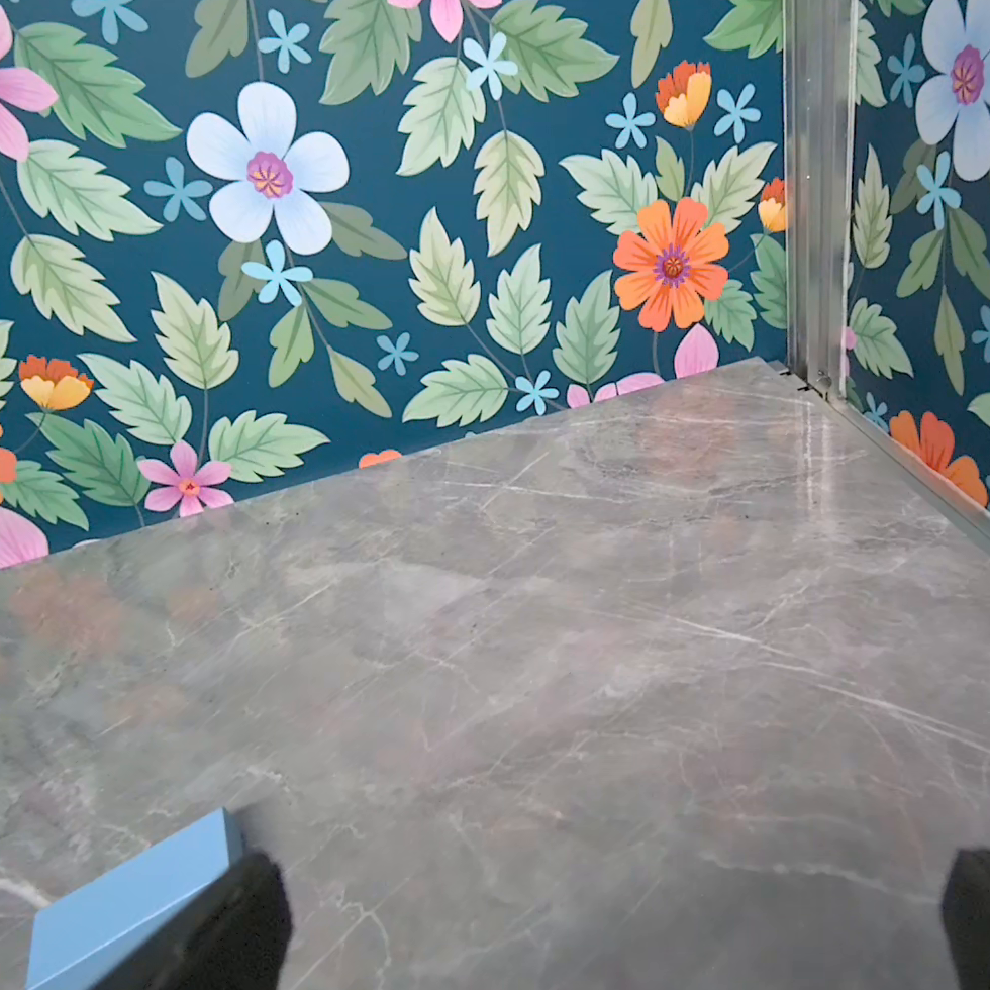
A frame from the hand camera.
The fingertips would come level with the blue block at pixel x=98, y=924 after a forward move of 3.1 inches.
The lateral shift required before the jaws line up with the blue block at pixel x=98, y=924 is 6.4 inches to the left.
